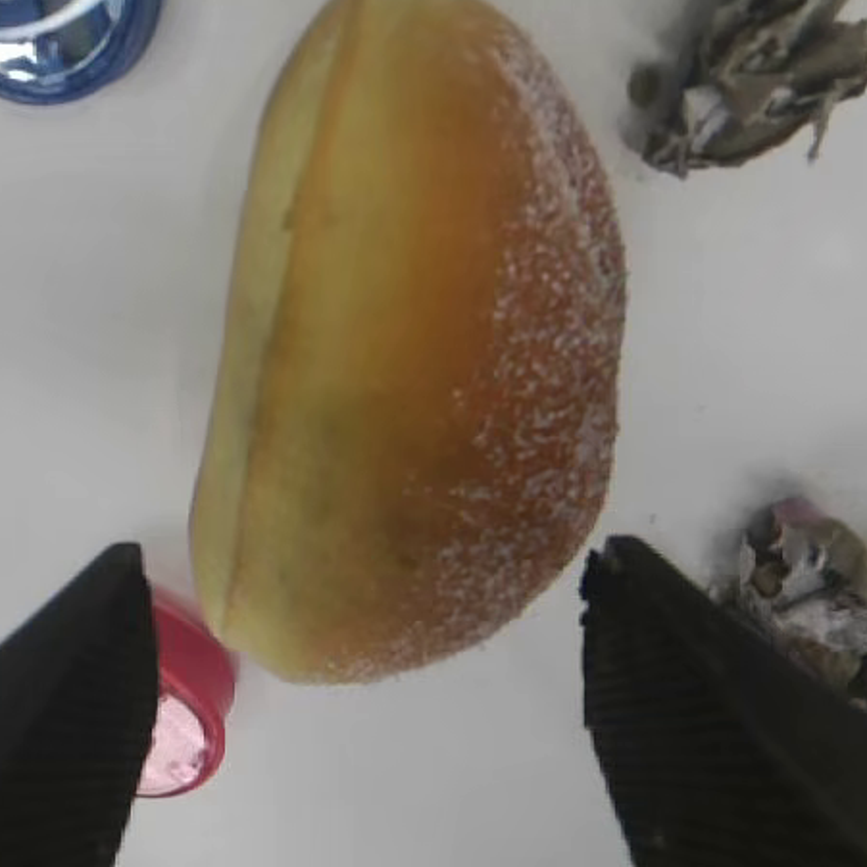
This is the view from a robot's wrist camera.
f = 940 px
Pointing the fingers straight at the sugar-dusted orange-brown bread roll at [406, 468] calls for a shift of 0.6 cm to the right and 0.9 cm up.
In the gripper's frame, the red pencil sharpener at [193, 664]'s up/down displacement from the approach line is 6.6 cm down.
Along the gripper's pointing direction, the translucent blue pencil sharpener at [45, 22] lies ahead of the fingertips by 5.4 cm.
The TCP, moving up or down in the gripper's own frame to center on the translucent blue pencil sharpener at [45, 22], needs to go 6.2 cm up.
